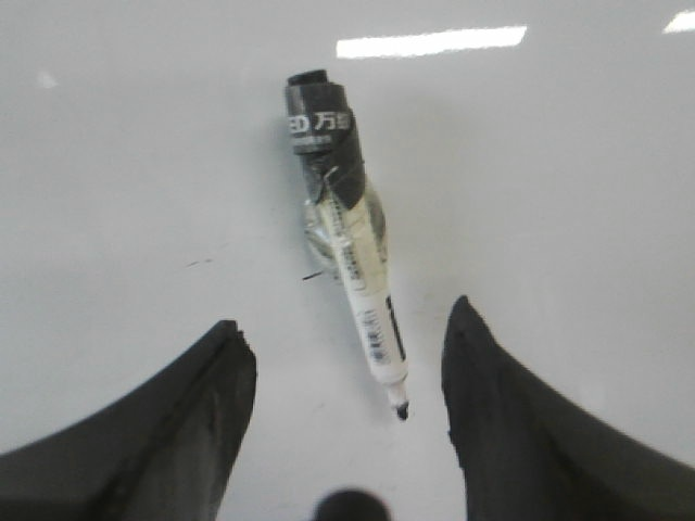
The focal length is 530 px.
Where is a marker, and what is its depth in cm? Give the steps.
Location: (345, 225)
Edge pixels: (314, 252), (384, 240)
Span in the image = sqrt((384 - 314)^2 + (252 - 240)^2) = 71 px
Actual span ≈ 2.5 cm
Depth = focal length * actual span / span in the image = 530 * 2.5 / 71 = 18.7 cm
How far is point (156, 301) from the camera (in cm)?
20.6
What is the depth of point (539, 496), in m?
0.067
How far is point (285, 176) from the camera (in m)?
0.195
